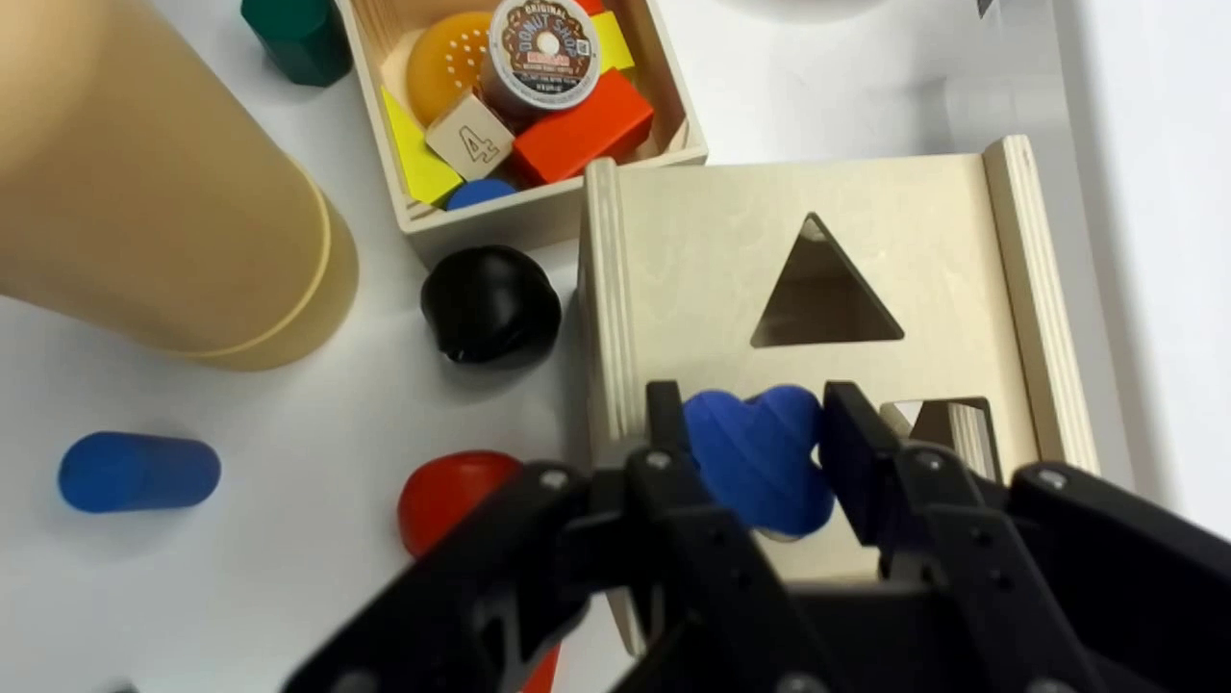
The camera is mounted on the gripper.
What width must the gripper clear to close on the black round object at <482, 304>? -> 5.6 cm
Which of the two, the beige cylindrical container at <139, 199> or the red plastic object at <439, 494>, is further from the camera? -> the red plastic object
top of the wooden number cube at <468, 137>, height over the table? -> 4.8 cm
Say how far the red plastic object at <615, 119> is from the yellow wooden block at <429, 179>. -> 8.8 cm
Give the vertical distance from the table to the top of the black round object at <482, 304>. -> 5.1 cm
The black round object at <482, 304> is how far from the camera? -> 29.2 cm
